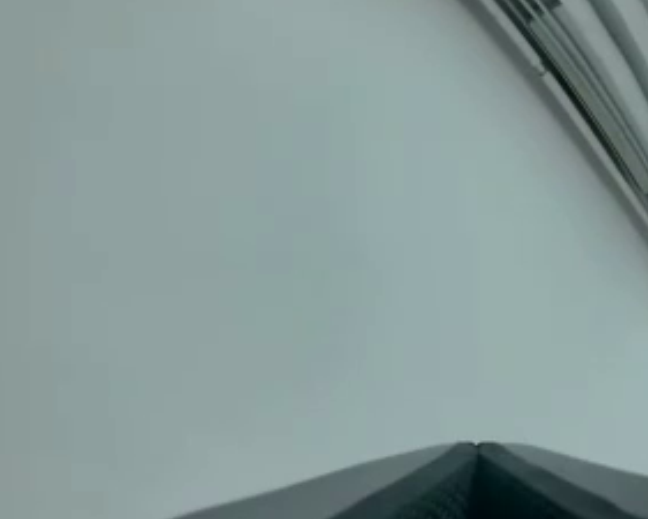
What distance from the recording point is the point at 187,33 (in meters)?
0.964

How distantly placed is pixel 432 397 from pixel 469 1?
1.867 metres

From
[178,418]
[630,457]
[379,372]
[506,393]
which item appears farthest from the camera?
[630,457]

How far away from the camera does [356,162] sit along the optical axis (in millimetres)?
1118

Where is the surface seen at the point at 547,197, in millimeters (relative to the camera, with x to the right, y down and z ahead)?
(1101, -339, 1494)

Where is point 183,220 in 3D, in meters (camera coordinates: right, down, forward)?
(-0.353, -0.095, 0.924)

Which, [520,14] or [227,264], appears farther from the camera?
[520,14]

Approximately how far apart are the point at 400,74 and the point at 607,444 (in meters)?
2.414

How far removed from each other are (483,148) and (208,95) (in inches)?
41.62

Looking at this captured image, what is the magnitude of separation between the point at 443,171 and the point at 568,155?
3.440ft

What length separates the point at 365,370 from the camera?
104.7 centimetres

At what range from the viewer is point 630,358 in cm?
171.5

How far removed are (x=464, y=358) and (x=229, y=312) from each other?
818 millimetres

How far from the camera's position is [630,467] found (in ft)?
5.311

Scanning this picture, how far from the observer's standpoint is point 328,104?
110.4 centimetres

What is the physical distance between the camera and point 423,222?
1187 millimetres

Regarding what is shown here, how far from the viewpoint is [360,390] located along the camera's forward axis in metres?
1.034

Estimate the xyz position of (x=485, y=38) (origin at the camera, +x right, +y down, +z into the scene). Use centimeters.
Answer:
(70.6, -113.8, 144.8)

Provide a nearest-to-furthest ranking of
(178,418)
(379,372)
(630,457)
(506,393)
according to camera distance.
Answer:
(178,418) → (379,372) → (506,393) → (630,457)

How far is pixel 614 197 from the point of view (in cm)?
182.7

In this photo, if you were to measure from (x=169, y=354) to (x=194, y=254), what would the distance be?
0.795 feet

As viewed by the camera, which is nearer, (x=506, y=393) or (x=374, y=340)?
(x=374, y=340)

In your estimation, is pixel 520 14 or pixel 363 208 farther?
pixel 520 14
